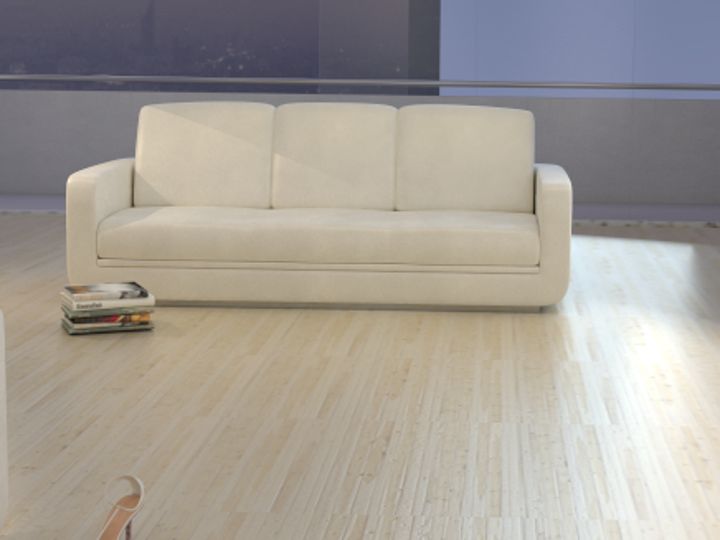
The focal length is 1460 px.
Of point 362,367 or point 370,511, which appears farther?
point 362,367

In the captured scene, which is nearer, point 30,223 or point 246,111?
point 246,111

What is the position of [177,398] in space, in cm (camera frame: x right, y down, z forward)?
(-58, 41, 476)

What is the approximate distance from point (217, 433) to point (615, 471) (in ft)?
3.86

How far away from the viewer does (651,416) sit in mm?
4509

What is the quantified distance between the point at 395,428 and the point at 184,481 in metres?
0.76

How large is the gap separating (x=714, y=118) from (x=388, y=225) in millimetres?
3632

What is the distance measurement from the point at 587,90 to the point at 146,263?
151 inches

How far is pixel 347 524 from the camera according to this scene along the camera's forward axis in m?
3.52

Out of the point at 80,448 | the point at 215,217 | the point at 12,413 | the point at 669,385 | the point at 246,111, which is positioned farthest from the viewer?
the point at 246,111

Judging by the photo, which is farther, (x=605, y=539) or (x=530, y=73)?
(x=530, y=73)

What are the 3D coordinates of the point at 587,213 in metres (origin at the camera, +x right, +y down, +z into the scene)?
(1.45, -0.36, 9.30)

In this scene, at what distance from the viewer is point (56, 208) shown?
9754mm

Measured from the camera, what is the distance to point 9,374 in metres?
5.12

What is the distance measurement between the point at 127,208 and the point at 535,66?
3.42 metres

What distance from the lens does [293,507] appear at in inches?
144

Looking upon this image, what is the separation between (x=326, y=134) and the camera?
6.82 meters

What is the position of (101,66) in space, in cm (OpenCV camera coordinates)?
(-248, -196, 1424)

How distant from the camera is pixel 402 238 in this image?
6.23m

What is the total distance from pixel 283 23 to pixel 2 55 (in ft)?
9.96

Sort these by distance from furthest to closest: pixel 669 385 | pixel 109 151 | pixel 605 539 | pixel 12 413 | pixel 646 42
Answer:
pixel 109 151
pixel 646 42
pixel 669 385
pixel 12 413
pixel 605 539

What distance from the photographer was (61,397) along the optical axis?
479 cm

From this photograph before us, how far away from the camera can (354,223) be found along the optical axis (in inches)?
247
